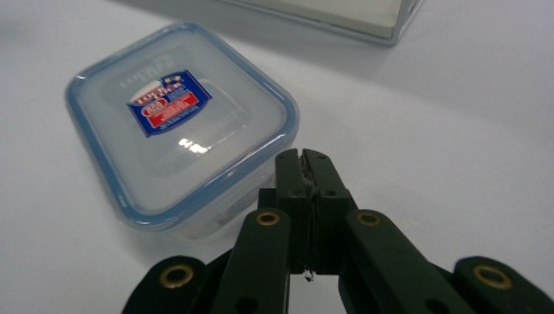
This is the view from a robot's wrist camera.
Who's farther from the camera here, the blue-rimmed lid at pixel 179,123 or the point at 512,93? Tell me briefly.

The point at 512,93 is farther.

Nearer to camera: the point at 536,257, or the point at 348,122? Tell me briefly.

Closer: the point at 536,257

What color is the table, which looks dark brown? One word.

White

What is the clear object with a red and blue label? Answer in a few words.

A plastic food storage container

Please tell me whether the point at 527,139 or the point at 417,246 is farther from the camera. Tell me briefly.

The point at 527,139 is the more distant one.

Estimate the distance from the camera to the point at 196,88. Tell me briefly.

Its depth is about 0.154 m.

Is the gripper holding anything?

No, the gripper's jaws are closed with nothing held between them.

